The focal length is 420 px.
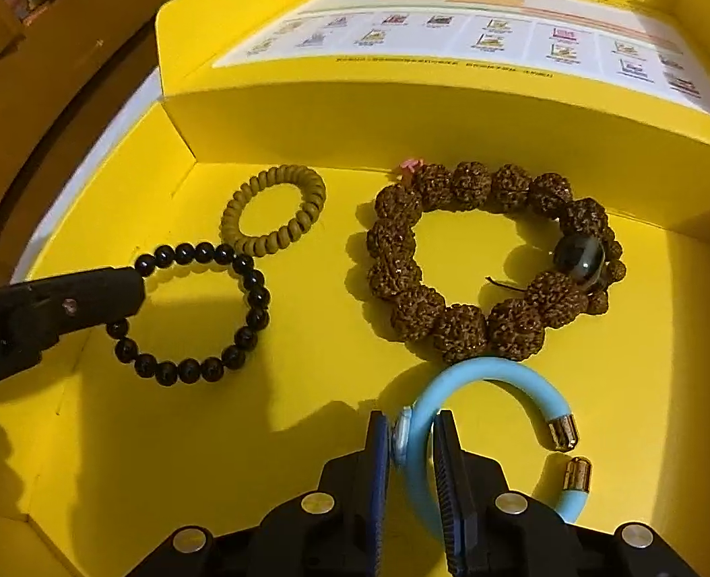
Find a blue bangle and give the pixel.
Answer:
(496, 374)

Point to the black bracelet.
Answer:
(253, 306)

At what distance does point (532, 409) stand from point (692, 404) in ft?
0.212

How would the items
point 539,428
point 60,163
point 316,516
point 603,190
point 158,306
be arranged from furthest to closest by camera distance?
point 60,163 → point 158,306 → point 603,190 → point 539,428 → point 316,516

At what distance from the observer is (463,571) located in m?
0.060

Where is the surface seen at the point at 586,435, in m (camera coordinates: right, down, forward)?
(0.076, 0.049, 0.117)

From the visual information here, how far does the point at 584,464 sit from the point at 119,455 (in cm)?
18.7

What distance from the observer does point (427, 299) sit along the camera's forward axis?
0.451 feet

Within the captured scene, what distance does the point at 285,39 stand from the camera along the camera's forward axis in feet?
0.724

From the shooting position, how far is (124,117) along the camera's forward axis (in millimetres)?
326

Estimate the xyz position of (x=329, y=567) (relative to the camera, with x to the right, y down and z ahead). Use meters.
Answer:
(-0.006, 0.049, 0.062)

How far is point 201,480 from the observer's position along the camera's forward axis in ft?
0.466

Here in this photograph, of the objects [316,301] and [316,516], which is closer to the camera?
[316,516]

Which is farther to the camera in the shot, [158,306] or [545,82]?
[158,306]

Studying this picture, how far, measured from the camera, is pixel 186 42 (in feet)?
0.683

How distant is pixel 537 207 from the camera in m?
0.155

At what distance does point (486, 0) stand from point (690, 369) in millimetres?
256

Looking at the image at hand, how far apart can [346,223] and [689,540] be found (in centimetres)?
19.1

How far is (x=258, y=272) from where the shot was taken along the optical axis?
17.9 centimetres
